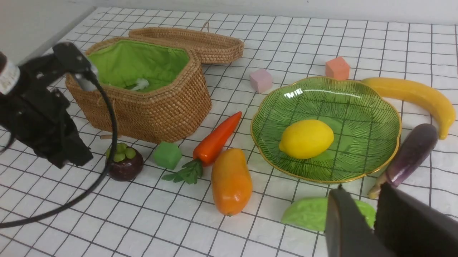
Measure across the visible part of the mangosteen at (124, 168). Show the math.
True span ≈ 6.2 cm
Edges: (120, 180), (132, 148)
Apparent span = √((132 − 120)² + (180 − 148)²) = 34 px
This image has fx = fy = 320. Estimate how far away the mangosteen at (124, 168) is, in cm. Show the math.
Depth = focal length × true span ÷ apparent span = 320 × 6.2 ÷ 34 = 58.4 cm
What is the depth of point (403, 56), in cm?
71.7
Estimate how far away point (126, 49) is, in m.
0.71
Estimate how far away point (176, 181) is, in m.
0.58
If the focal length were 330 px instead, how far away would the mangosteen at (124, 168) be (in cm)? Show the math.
Depth = focal length × true span ÷ apparent span = 330 × 6.2 ÷ 34 = 60.2 cm
